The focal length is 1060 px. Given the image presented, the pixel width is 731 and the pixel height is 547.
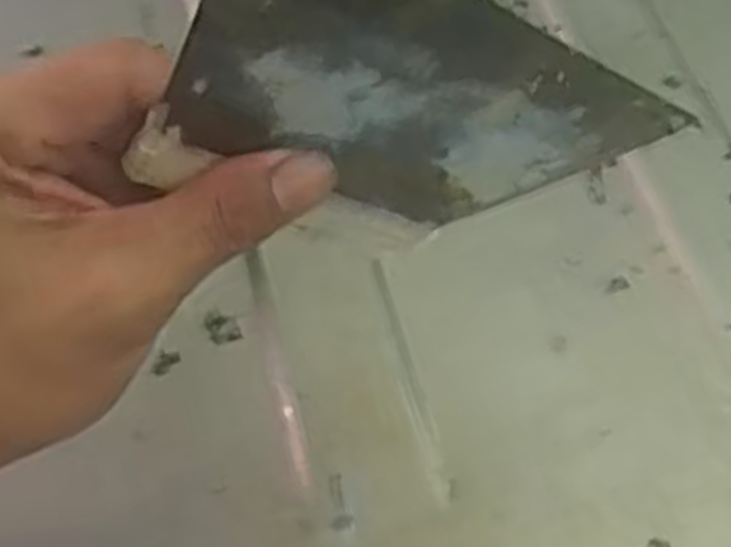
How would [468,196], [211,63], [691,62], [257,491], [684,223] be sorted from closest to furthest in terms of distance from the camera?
[211,63] < [468,196] < [257,491] < [684,223] < [691,62]

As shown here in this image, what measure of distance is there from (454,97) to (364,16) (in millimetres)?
39

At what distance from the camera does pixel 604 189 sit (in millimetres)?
417

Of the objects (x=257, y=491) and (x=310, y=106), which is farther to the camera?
(x=257, y=491)

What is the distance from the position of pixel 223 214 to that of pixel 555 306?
0.160 meters

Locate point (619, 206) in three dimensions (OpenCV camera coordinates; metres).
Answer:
(0.100, -0.026, 0.413)

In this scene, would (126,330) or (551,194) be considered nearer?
(126,330)

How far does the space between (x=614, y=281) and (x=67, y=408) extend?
20.9 centimetres

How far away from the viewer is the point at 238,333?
1.295 ft

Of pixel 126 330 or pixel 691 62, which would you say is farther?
pixel 691 62

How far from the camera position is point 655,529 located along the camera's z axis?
0.344 meters

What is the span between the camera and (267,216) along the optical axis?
0.278 m

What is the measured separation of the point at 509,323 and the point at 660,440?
0.067m

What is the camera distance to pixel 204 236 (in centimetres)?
26.5

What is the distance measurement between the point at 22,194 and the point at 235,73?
6.0 centimetres

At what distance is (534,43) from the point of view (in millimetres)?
252

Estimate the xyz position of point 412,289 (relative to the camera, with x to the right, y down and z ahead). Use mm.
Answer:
(18, 6, 397)

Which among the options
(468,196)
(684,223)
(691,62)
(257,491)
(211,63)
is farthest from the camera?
(691,62)

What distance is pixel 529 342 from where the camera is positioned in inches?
15.06

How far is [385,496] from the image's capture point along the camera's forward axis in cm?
35.8

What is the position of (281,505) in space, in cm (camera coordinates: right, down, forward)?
(-2.8, 7.7, 36.0)

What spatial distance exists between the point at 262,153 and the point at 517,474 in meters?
0.150

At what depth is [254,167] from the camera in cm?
27.5
